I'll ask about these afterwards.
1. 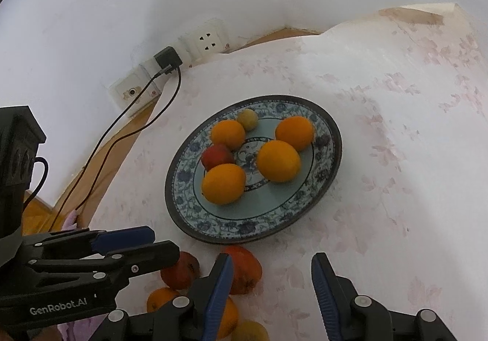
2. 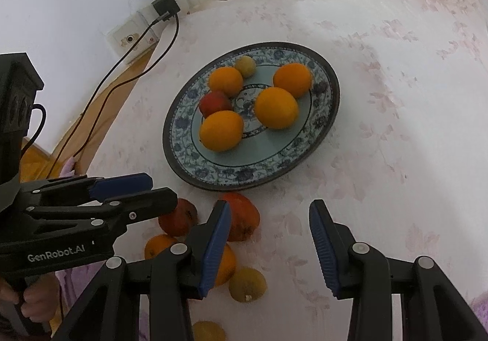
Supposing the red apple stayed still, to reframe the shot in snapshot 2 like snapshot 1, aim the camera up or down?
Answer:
up
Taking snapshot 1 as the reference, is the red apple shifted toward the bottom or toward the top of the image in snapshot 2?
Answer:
toward the top
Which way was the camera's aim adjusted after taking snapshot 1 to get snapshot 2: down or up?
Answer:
down
